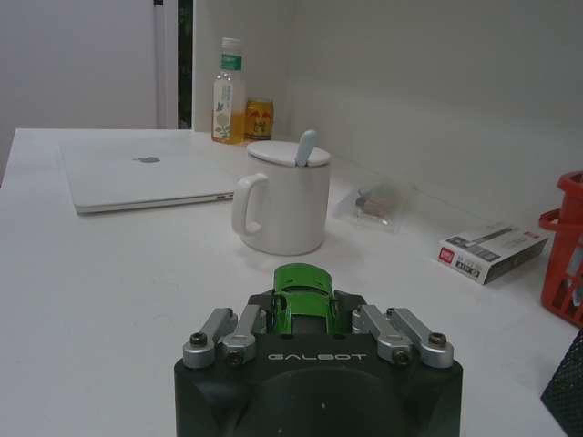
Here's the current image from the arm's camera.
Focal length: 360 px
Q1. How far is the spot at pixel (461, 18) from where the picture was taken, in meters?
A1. approx. 0.51 m

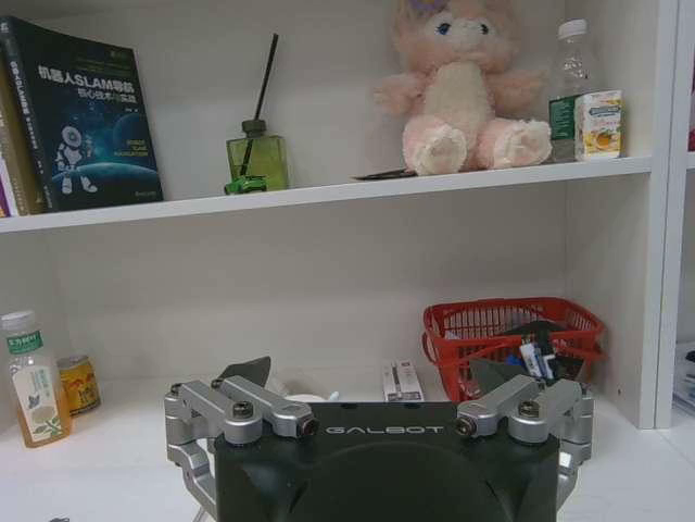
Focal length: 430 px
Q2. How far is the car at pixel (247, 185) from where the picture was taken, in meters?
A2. approx. 0.56 m

